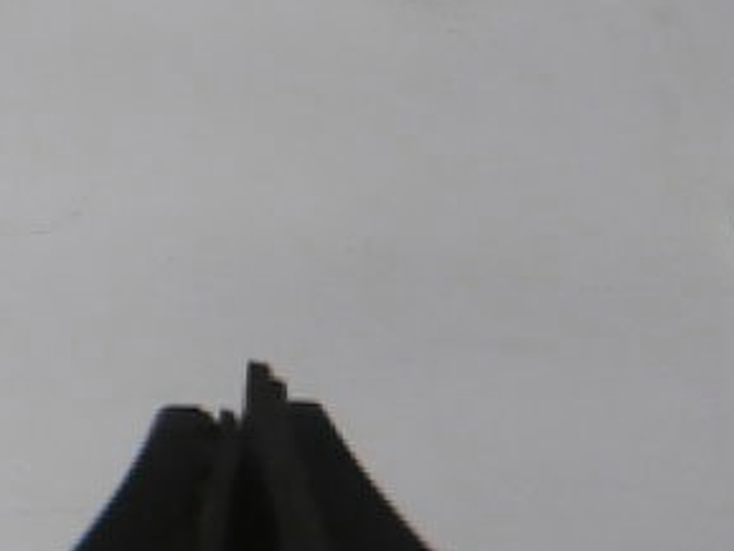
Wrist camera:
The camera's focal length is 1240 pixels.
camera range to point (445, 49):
45.8 cm
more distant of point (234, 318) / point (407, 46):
Point (407, 46)
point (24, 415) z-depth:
34.9 cm
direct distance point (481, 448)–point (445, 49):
16.3 cm
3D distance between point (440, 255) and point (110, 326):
10.7 cm
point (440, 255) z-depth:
40.0 cm
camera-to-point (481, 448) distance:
36.1 cm
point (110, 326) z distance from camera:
37.1 cm
